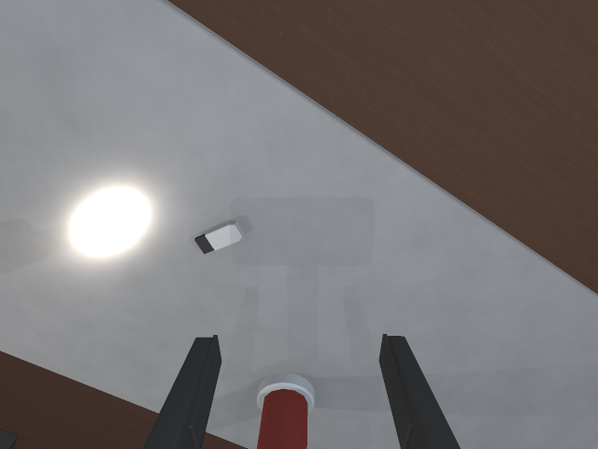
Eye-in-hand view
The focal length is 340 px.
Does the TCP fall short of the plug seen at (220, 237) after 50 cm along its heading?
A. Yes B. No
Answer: B. No
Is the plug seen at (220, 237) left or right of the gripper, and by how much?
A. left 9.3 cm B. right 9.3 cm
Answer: A. left 9.3 cm
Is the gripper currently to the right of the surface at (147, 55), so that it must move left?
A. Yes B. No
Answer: A. Yes
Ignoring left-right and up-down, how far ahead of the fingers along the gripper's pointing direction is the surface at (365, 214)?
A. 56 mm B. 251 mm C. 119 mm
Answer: B. 251 mm
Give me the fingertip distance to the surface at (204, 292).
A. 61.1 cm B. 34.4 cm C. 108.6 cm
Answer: B. 34.4 cm
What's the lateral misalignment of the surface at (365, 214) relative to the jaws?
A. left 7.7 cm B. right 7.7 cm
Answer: B. right 7.7 cm
